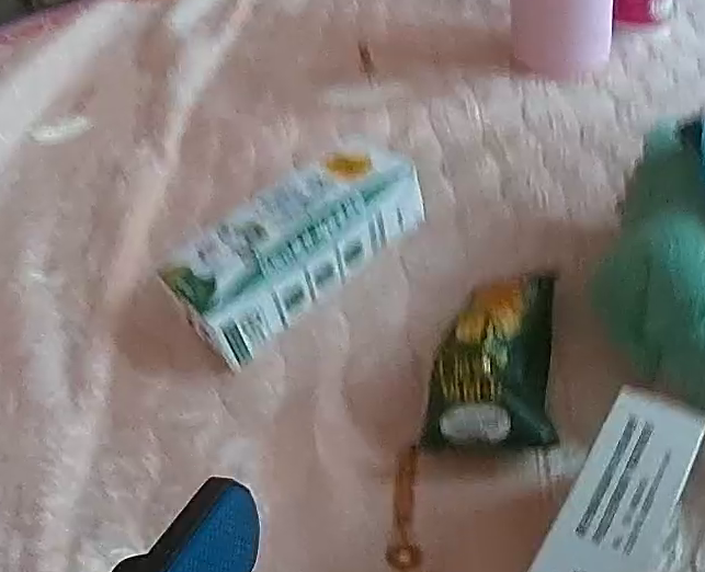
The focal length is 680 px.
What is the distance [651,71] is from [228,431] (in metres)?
0.35

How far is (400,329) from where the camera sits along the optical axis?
0.28m

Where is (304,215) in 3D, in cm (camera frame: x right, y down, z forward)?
(-2.1, -3.0, 29.2)

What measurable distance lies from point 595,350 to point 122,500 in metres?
0.20

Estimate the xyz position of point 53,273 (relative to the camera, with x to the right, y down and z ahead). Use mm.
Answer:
(-180, -8, 373)

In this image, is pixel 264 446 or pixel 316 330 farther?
pixel 316 330

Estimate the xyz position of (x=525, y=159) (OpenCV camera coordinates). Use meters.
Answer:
(0.093, -0.070, 0.357)

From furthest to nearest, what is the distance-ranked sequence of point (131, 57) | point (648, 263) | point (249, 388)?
point (131, 57) → point (249, 388) → point (648, 263)

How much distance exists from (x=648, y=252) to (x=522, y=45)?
0.26 m

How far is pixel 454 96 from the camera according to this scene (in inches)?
16.60

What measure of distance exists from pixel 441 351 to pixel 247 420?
8.5 centimetres

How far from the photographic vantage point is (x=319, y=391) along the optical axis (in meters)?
0.27

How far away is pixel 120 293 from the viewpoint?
0.34 meters

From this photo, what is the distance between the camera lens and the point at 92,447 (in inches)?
10.72

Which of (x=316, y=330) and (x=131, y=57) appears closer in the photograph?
(x=316, y=330)

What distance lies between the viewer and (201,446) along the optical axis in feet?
0.86

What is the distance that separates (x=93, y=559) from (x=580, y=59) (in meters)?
0.39

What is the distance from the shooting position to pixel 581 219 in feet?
1.02

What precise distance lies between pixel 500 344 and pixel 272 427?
0.10 metres

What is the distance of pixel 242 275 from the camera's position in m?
0.27

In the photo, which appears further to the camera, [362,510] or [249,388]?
[249,388]

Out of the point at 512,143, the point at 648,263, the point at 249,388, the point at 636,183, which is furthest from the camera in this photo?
the point at 512,143

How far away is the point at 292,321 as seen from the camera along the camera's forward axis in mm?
297
